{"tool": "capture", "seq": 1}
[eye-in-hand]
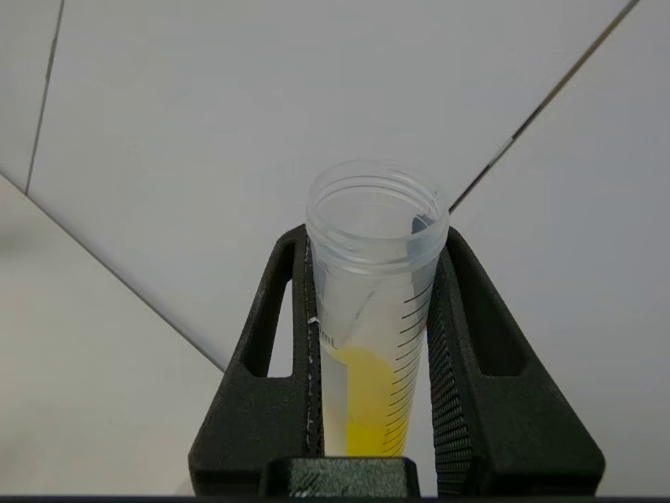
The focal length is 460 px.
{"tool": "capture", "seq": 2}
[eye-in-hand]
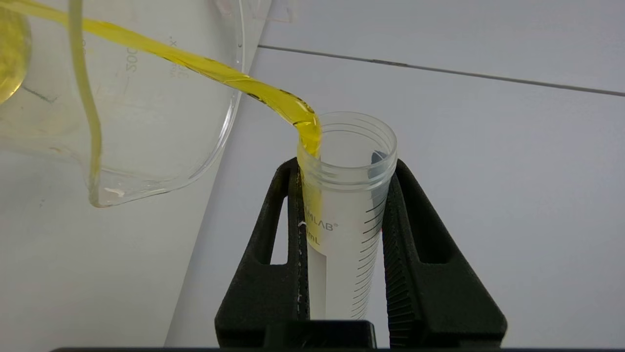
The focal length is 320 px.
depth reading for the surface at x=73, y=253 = 7.5 inches.
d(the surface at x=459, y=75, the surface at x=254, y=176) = 10.9 inches.
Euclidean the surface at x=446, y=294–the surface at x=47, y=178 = 7.7 inches.
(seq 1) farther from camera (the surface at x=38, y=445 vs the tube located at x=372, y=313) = The surface at x=38, y=445.
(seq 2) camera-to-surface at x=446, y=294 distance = 3.8 inches.
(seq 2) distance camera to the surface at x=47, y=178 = 6.5 inches.
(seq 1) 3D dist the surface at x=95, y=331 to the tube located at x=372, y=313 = 17.4 inches.
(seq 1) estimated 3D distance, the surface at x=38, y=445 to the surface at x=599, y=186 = 18.6 inches.
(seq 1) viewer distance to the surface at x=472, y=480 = 2.8 inches.
